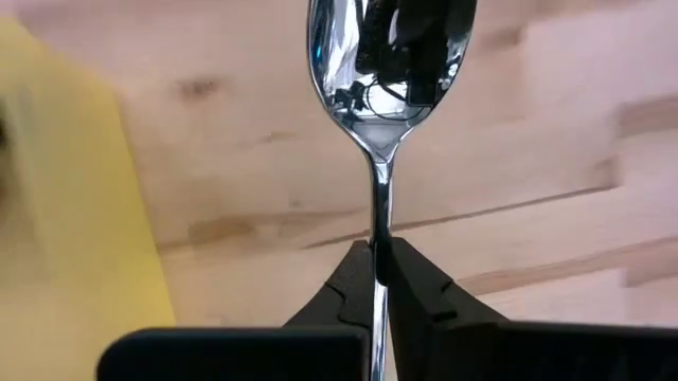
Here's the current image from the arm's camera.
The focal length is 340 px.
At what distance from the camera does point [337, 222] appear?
Approx. 169 mm.
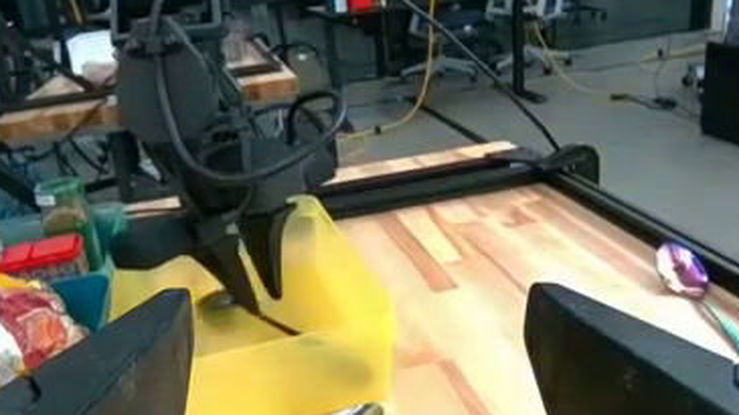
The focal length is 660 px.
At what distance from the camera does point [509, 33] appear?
Approx. 4831 mm.
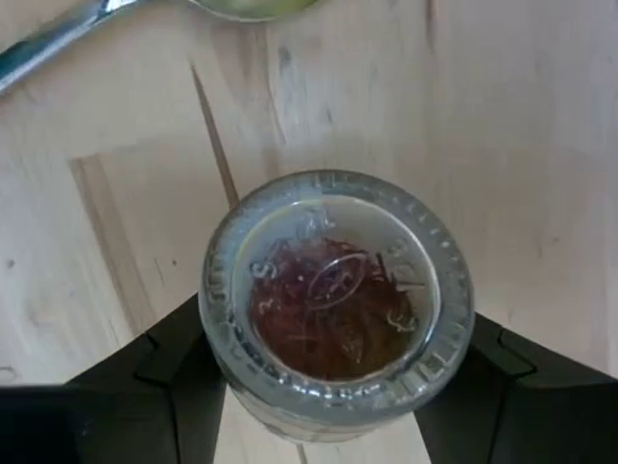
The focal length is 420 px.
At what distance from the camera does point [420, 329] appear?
Approx. 68 mm.
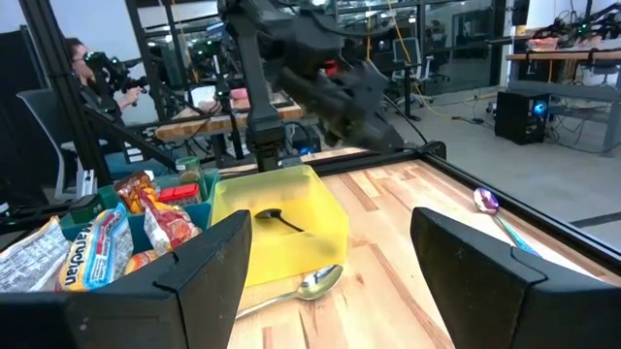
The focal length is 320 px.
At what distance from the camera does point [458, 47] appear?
Approx. 4474 mm.
